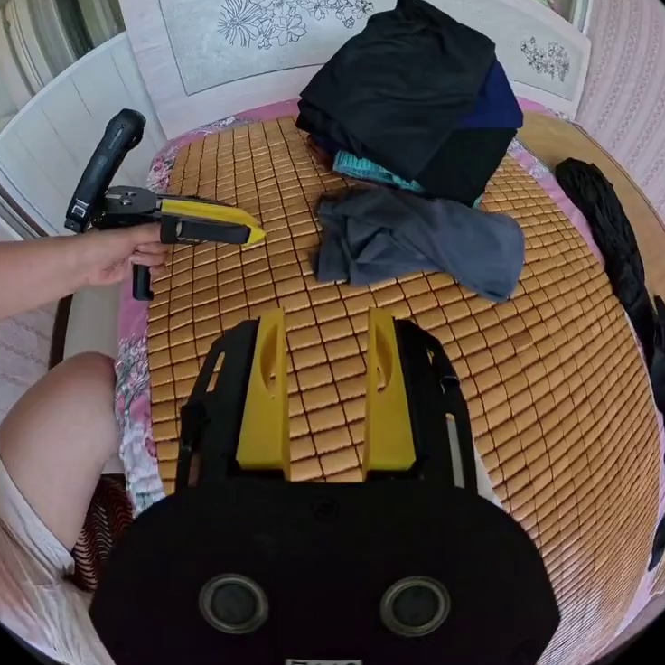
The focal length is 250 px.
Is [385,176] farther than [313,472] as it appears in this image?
Yes

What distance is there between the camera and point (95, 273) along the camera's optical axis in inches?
6.15

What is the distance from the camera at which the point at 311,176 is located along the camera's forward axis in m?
0.38

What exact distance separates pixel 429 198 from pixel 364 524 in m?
0.36

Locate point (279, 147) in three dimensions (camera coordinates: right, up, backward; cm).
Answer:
(-10.4, 36.6, -41.7)

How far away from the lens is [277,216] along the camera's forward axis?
34.6 centimetres

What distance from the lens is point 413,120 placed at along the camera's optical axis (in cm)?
23.2

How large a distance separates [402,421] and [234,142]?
62.0 centimetres

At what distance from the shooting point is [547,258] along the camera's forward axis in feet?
1.07

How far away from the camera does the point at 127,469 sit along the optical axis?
8.91 inches

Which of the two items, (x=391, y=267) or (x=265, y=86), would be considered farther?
(x=265, y=86)

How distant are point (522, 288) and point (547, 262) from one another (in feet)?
0.32

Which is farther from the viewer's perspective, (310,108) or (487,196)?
(487,196)

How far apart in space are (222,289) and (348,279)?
16.1 centimetres

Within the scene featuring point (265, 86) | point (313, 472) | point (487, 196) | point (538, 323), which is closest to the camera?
point (313, 472)

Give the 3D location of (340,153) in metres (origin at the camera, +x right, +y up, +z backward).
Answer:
(0.012, 0.240, -0.291)

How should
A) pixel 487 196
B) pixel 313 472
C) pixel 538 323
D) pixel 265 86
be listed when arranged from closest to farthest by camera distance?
pixel 313 472 < pixel 538 323 < pixel 487 196 < pixel 265 86

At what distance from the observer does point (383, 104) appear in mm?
225

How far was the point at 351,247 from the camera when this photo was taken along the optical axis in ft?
1.00

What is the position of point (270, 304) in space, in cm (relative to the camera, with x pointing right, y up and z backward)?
(-7.4, 3.3, -29.6)

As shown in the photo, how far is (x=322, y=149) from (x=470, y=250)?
249 mm

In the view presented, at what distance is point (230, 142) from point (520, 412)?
27.93 inches

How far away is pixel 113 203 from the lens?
5.62 inches
